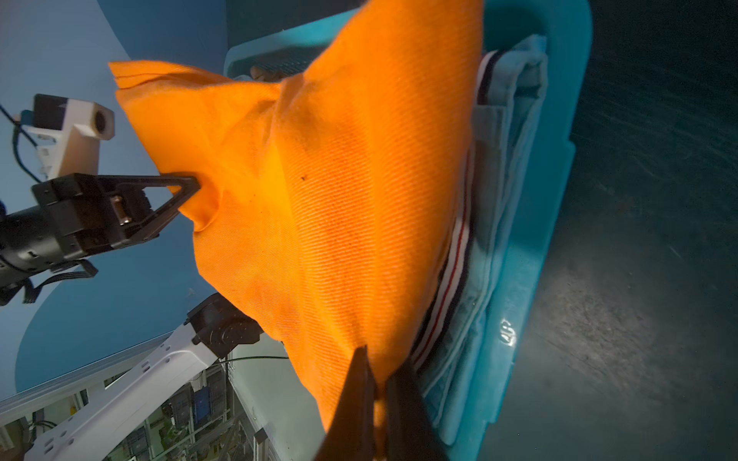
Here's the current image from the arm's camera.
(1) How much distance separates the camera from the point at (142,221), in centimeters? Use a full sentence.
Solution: In this image, the depth of the point at (142,221) is roughly 25.1 centimeters.
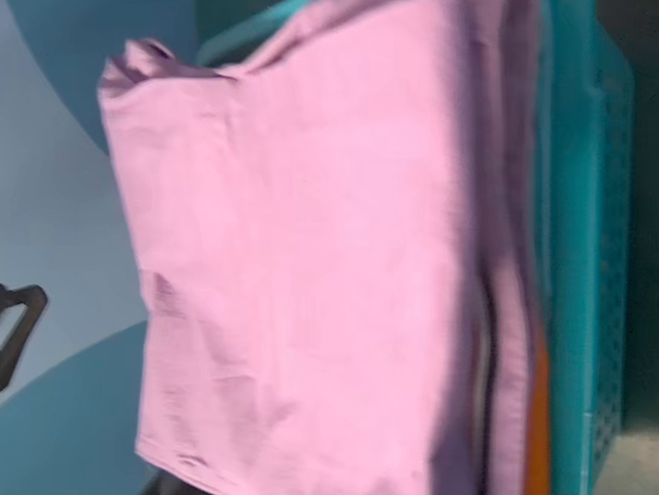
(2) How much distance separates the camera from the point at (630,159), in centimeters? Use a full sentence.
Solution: In this image, the depth of the point at (630,159) is roughly 22.6 centimeters.
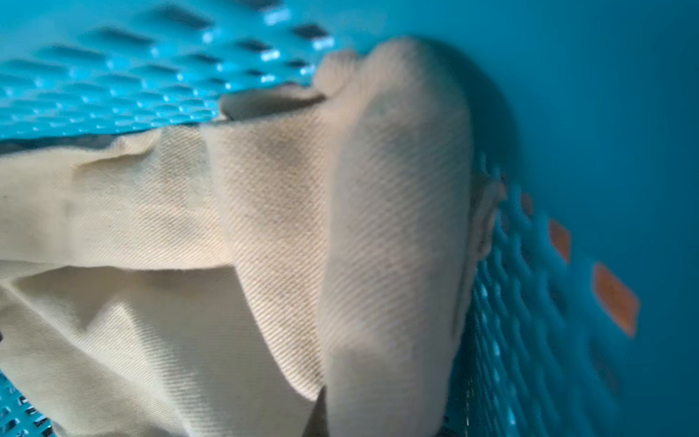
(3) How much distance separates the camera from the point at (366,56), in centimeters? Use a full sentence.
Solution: In this image, the depth of the point at (366,56) is roughly 6.6 centimeters.
